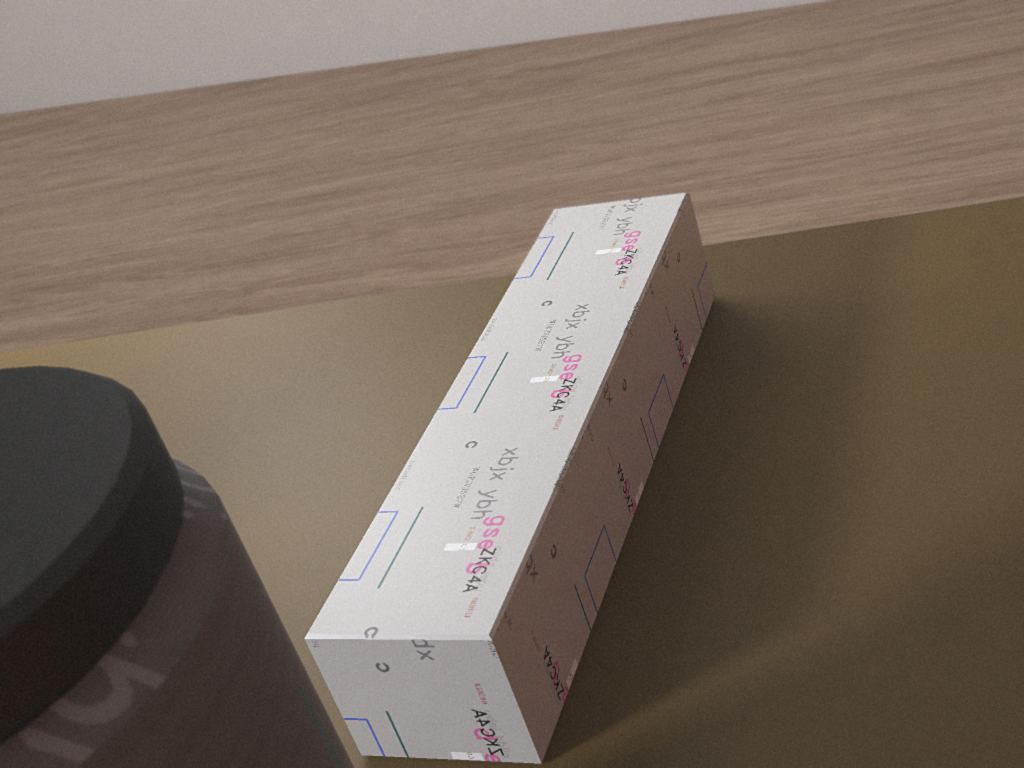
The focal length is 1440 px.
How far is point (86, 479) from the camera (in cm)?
18.4
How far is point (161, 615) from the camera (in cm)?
18.4
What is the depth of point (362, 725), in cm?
33.5
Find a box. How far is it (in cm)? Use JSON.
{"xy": [519, 494], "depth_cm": 34.4}
